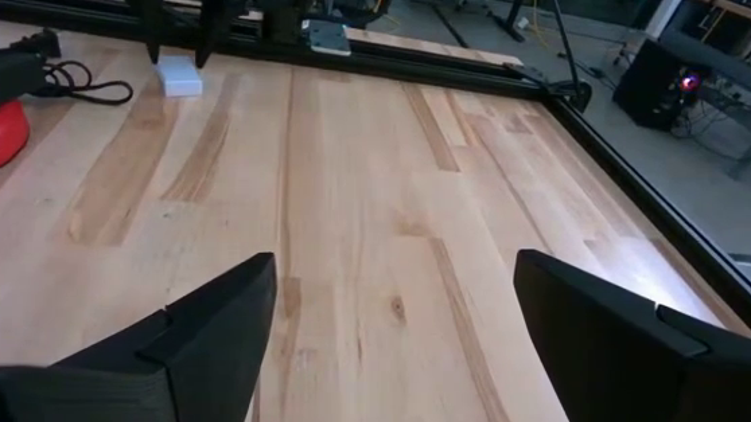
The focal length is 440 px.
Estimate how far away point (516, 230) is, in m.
0.366
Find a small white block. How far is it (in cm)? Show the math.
Pixel: (176, 70)
Opposite edges: (159, 75), (199, 75)
Apparent size = 199 - 159 = 40 px
Real size ~ 3.7 cm
Distance = focal length * real size / apparent size = 440 * 3.7 / 40 = 40.7 cm
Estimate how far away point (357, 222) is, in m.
0.333
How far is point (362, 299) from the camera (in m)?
0.278
